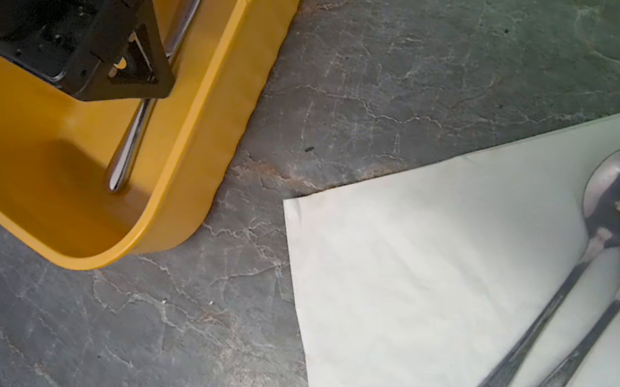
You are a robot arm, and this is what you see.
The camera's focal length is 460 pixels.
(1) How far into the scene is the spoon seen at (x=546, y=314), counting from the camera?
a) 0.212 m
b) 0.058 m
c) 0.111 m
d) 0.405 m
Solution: a) 0.212 m
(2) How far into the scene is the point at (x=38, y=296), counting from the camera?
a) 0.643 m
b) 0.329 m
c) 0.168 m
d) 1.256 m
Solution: b) 0.329 m
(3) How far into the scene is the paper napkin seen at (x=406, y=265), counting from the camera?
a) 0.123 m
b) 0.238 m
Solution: b) 0.238 m
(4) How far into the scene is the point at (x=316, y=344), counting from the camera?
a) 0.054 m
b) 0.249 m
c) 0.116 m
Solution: b) 0.249 m
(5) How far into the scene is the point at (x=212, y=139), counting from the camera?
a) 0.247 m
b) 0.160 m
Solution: a) 0.247 m
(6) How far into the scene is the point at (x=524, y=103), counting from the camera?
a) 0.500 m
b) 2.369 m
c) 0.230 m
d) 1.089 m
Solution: c) 0.230 m
